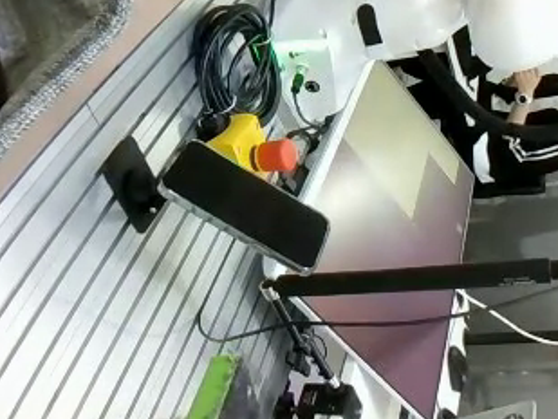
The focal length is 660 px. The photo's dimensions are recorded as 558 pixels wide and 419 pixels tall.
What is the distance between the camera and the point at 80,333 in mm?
549

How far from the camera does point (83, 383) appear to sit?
0.542 m

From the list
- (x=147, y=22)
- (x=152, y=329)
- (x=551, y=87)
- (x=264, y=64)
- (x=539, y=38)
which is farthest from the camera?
(x=551, y=87)

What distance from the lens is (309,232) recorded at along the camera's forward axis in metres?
0.612

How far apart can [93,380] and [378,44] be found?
0.560 metres

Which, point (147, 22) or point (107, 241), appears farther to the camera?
point (107, 241)

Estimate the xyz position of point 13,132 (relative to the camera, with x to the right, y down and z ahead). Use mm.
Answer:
(-100, -28, 232)

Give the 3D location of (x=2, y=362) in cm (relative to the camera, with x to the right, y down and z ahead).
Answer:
(-21.4, 11.9, 46.8)

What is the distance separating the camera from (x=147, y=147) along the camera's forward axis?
0.663 m

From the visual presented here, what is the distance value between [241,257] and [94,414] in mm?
306

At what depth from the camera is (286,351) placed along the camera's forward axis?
2.767 ft

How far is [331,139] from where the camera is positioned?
960 millimetres

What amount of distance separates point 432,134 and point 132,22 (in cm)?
88.5

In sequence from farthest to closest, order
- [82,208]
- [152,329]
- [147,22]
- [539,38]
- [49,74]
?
[539,38], [152,329], [82,208], [147,22], [49,74]

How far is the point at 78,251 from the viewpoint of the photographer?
0.559 meters

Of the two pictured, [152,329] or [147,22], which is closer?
[147,22]

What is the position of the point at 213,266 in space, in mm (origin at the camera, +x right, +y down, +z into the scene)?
(-75, 65, 749)

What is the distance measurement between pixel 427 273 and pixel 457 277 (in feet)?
0.099

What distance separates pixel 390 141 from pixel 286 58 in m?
0.305

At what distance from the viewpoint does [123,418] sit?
1.904 feet

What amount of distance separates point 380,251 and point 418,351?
16.8 centimetres

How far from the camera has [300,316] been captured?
33.02 inches

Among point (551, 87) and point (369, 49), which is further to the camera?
point (551, 87)
